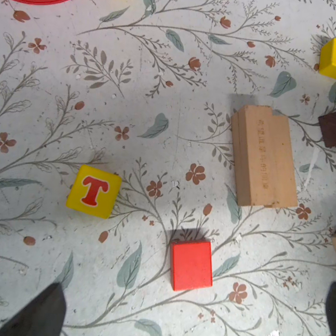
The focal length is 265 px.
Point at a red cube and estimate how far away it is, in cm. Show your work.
Pixel: (191, 265)
Edge pixels: (171, 266), (211, 264)
Size in the image = √((211 − 171)² + (266 − 264)²) = 40 px
True size ≈ 3.0 cm
Distance = focal length × true size / size in the image = 265 × 3.0 / 40 = 19.9 cm
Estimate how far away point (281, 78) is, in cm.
26.1
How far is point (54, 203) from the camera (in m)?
0.20
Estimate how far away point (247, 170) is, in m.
0.21
